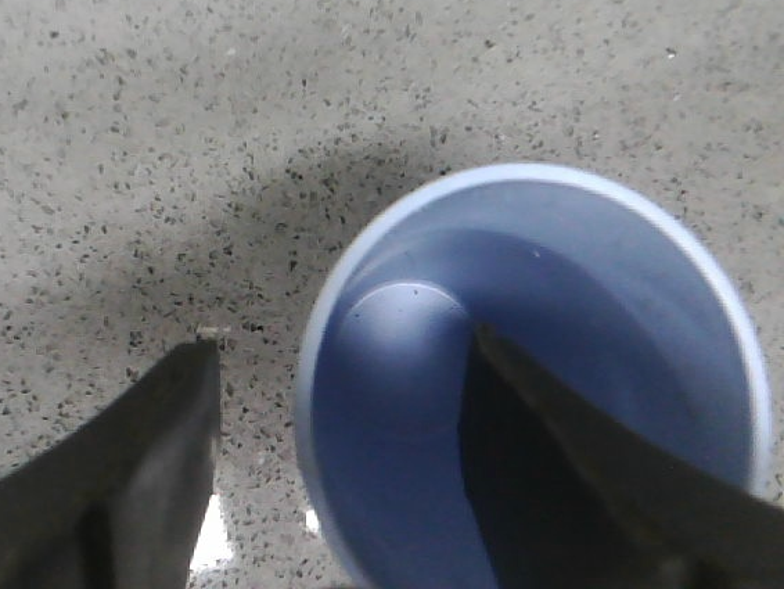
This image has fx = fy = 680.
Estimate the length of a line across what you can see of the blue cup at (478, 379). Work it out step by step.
True size ≈ 7.6 cm
Edges: (298, 445), (733, 288)
Apparent size = sqrt((733 - 298)^2 + (445 - 288)^2) = 462 px
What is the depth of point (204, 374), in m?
0.105
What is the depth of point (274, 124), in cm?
21.9
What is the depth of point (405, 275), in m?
0.210
